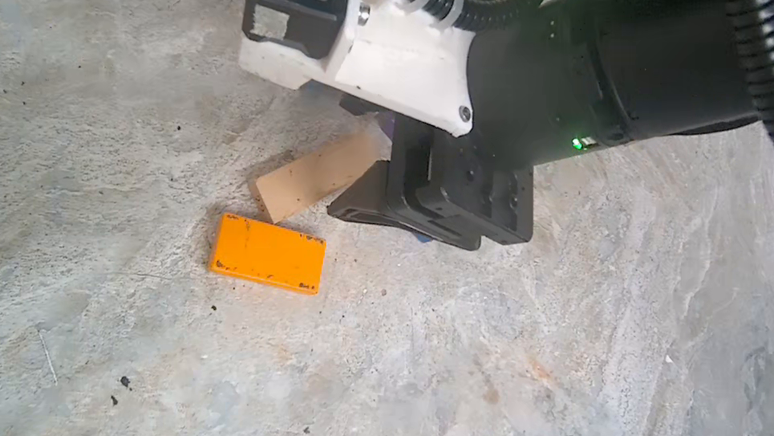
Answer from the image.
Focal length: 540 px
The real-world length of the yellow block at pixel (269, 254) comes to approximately 57 mm.
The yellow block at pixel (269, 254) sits 282 mm from the camera.
